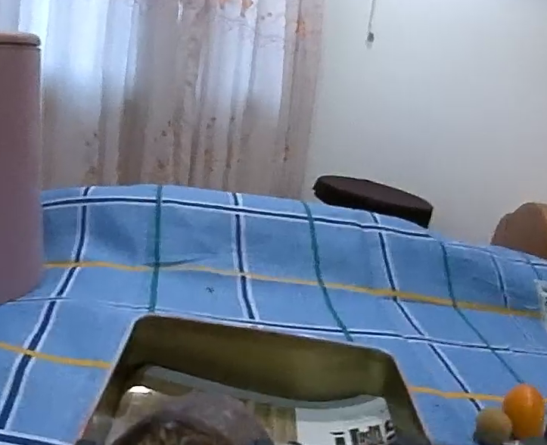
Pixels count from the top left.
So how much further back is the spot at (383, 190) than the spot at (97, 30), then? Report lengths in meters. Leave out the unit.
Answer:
1.25
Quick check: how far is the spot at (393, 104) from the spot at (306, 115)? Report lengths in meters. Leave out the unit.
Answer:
0.51
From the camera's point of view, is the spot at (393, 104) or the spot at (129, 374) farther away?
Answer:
spot at (393, 104)
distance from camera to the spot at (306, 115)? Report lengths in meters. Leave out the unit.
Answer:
2.56
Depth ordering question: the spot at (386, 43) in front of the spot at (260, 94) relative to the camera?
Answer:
no
